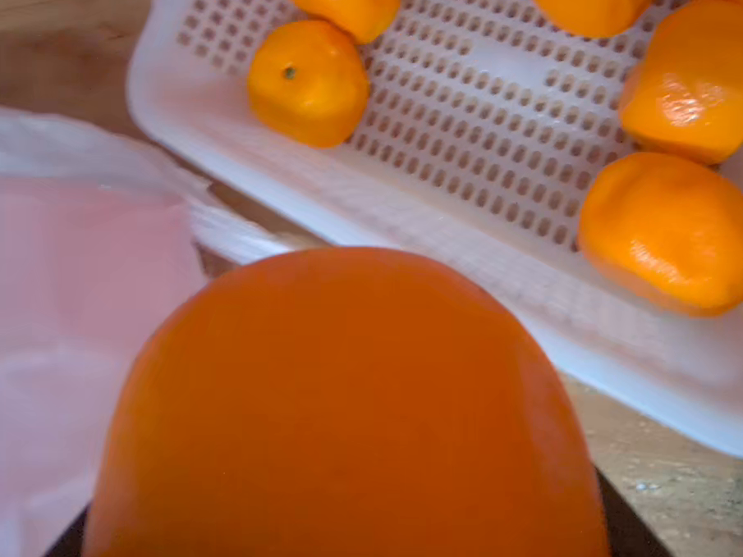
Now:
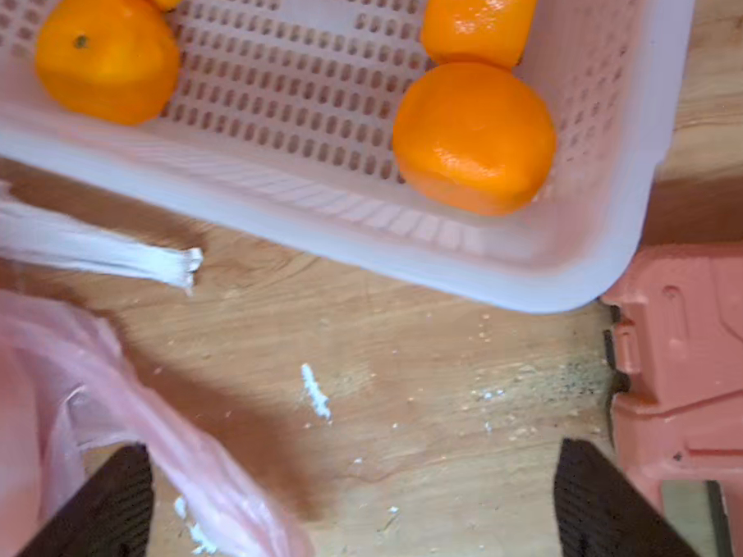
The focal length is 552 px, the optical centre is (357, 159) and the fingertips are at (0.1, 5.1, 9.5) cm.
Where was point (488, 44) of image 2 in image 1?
[700, 139]
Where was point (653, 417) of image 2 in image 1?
out of view
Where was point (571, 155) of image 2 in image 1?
out of view
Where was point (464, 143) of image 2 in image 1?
[663, 247]
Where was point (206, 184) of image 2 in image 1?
[377, 230]
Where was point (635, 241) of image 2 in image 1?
out of view
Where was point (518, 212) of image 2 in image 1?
[709, 319]
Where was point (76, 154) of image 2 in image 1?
[268, 181]
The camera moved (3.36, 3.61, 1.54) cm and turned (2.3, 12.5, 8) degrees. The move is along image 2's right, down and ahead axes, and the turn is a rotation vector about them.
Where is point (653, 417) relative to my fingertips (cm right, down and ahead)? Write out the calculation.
In image 1: out of view, so can't triangulate
Estimated depth ≈ 22.4 cm
Right of the camera ≈ 12.0 cm
Down from the camera ≈ 9.8 cm
Offset = (right, down, depth) − fingertips = (12.0, 9.8, 22.4) − (0.1, 5.1, 9.5) = (11.9, 4.7, 12.9) cm
Between the fingers? no
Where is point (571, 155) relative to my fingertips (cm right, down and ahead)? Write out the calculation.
In image 1: out of view, so can't triangulate
Estimated depth ≈ 24.4 cm
Right of the camera = (x − centre x) × depth ÷ focal length = (571 − 357) × 24.4 ÷ 552 = 9.5 cm
Down from the camera = (y − centre y) × depth ÷ focal length = (155 − 159) × 24.4 ÷ 552 = -0.2 cm
Offset = (right, down, depth) − fingertips = (9.5, -0.2, 24.4) − (0.1, 5.1, 9.5) = (9.4, -5.3, 14.9) cm
Between the fingers? no
